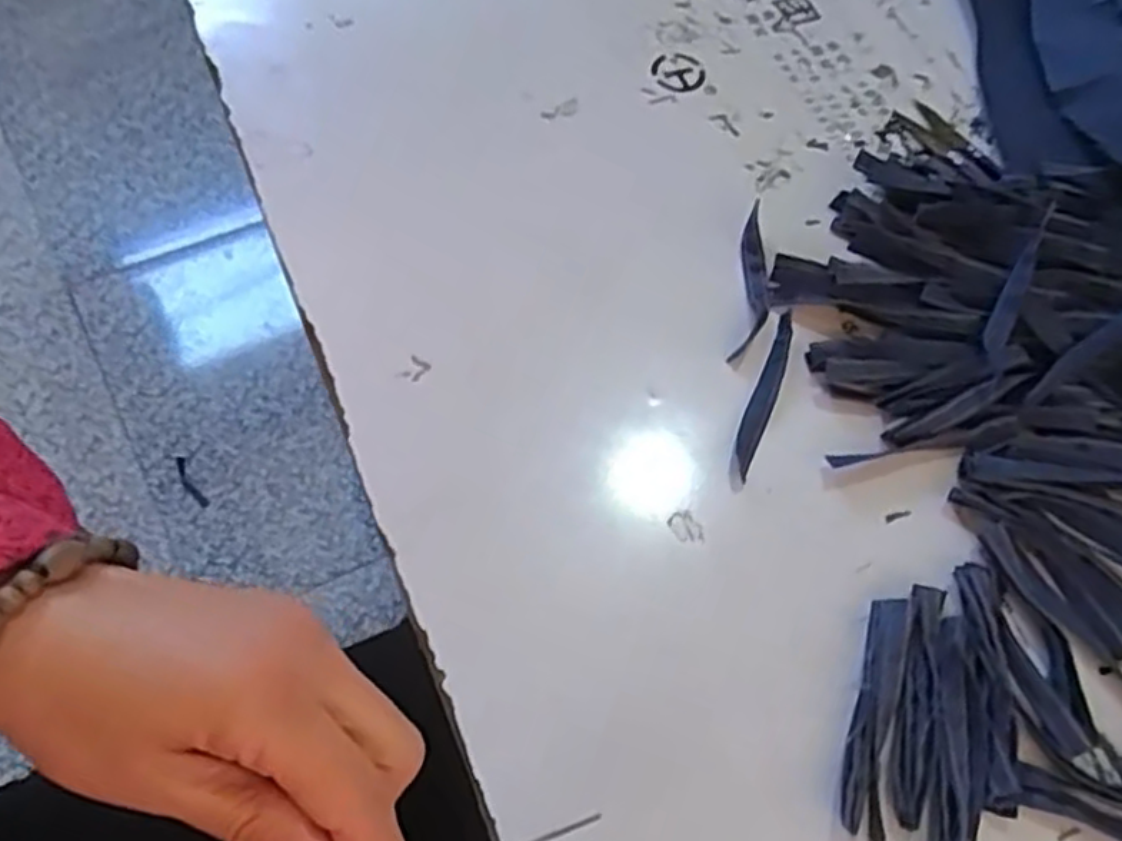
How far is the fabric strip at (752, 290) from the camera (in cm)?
40.7
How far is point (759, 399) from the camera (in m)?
0.383
